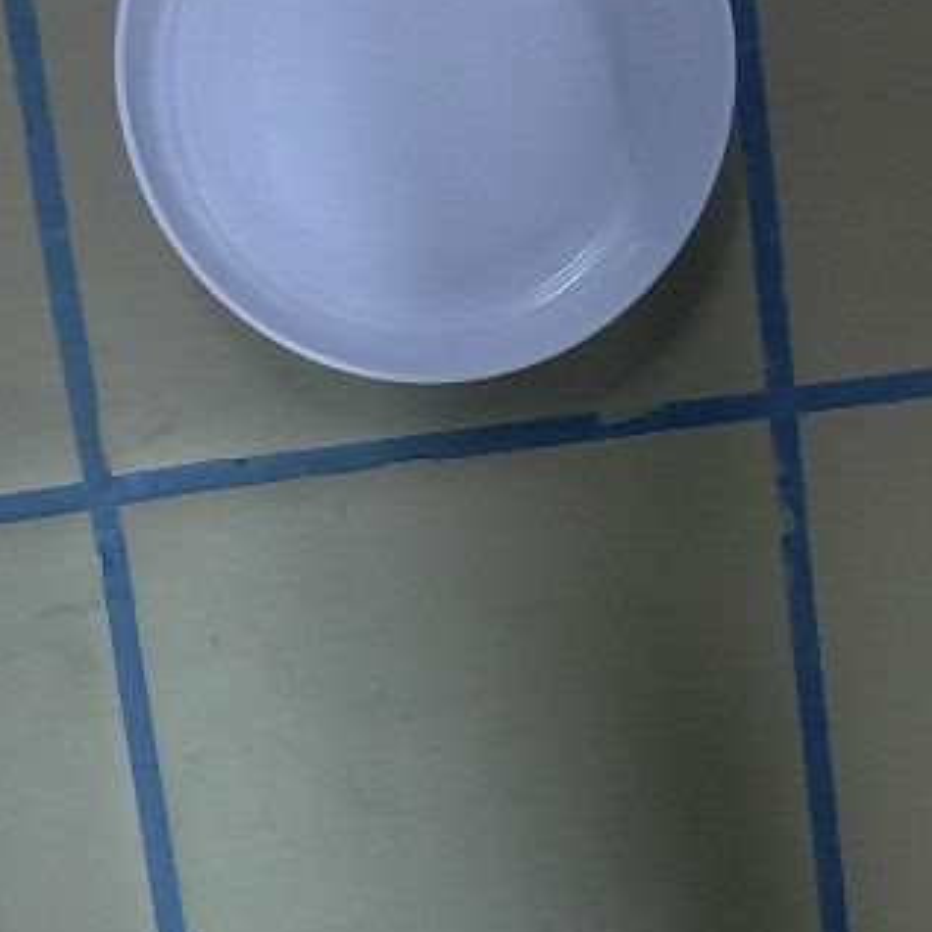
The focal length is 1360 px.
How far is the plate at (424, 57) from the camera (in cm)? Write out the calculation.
Real span ~ 19.8 cm
Opposite edges: (119, 102), (730, 102)
Span in pixels = 730 - 119 = 611 px
Distance from the camera = focal length * real span / span in pixels = 1360 * 19.8 / 611 = 44.1 cm
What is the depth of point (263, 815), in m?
0.493
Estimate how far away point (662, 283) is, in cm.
47.2
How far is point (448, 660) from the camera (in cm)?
48.8
